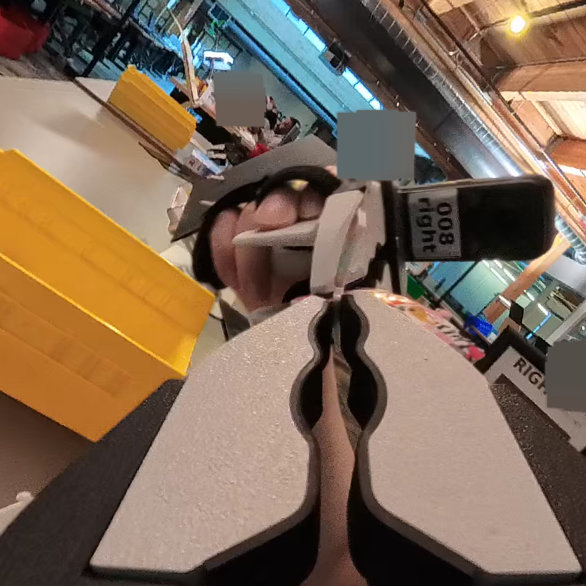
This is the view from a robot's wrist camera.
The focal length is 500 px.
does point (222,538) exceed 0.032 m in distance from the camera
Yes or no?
yes

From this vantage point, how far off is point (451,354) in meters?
Point (451,354) sits about 0.100 m away.

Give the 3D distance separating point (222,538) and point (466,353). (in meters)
Roughly 0.131 m.

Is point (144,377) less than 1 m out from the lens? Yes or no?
yes

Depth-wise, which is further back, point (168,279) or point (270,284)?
Farther: point (168,279)

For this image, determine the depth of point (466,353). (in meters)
0.174 m, roughly.

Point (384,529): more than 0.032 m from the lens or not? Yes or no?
yes

